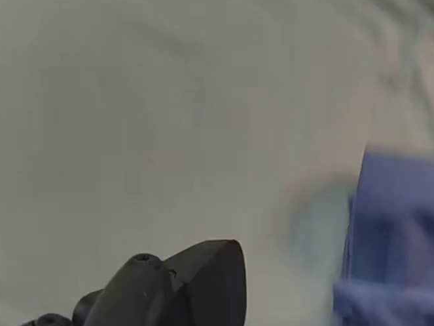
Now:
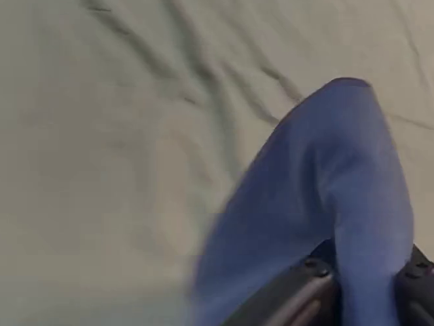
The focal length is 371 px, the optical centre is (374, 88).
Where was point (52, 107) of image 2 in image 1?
[305, 54]
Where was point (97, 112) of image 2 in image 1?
[356, 54]
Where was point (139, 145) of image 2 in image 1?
[409, 82]
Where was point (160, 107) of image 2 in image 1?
[415, 46]
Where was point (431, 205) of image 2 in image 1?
out of view
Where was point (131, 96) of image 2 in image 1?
[383, 37]
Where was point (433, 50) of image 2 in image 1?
out of view
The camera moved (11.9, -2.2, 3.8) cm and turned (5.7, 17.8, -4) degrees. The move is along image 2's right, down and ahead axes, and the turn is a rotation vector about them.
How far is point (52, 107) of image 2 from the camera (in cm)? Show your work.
In image 1: (305, 54)
Lens distortion: too large to triangulate
Estimated depth ≈ 22.5 cm
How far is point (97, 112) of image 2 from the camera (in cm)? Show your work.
In image 1: (356, 54)
Lens distortion: too large to triangulate
Estimated depth ≈ 24.8 cm
